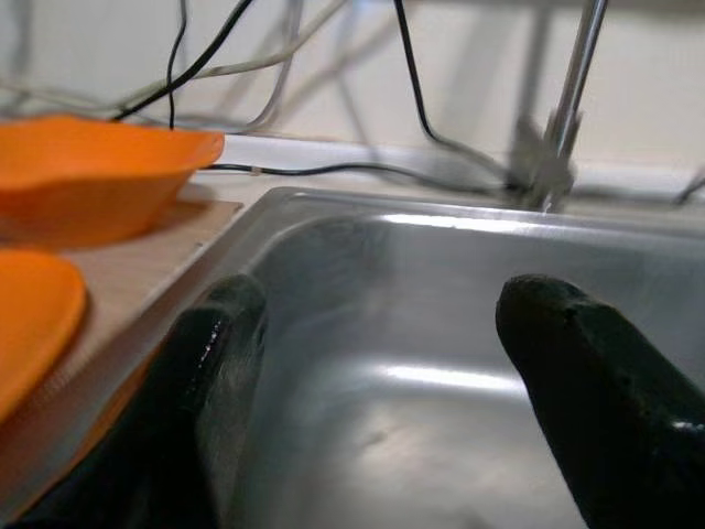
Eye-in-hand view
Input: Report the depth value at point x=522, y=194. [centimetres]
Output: 44.9 cm from the camera.
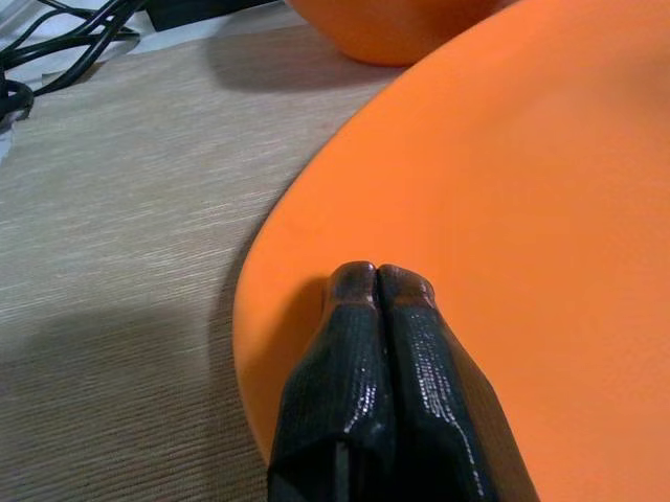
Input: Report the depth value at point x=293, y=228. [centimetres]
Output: 13.9 cm from the camera.
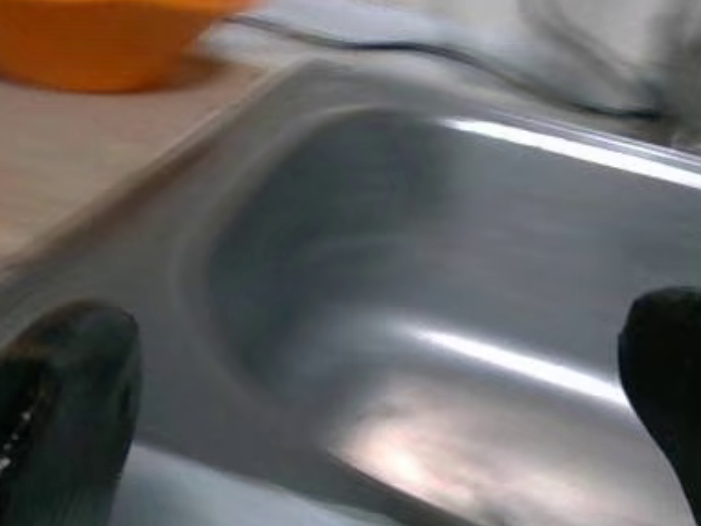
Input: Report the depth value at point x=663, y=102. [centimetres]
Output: 48.6 cm from the camera.
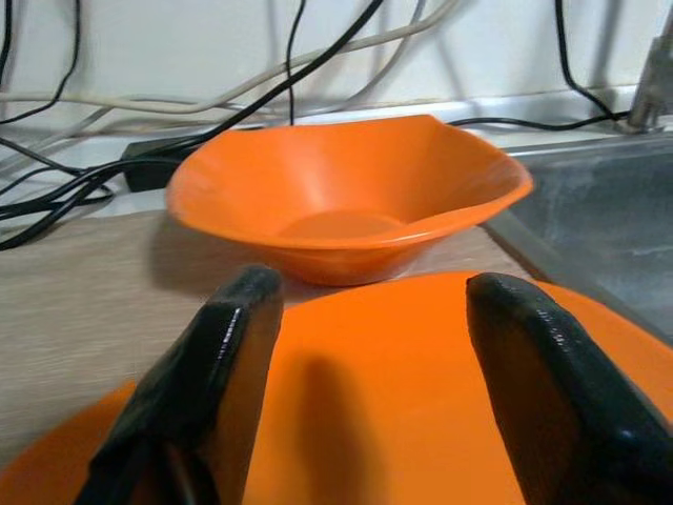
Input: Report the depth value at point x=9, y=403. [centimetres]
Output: 17.8 cm from the camera.
